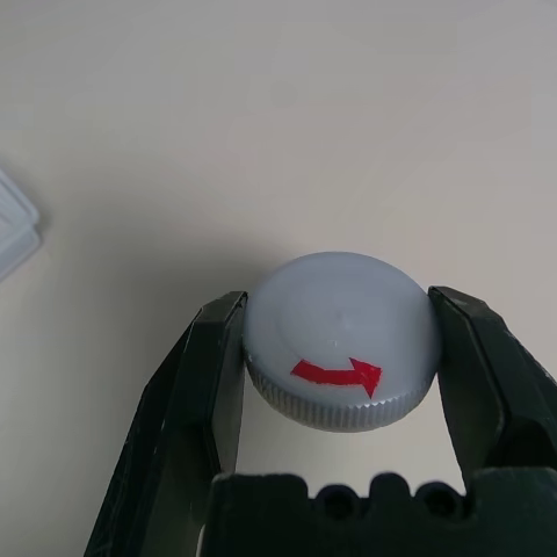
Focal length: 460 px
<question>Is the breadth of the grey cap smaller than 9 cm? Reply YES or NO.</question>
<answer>YES</answer>
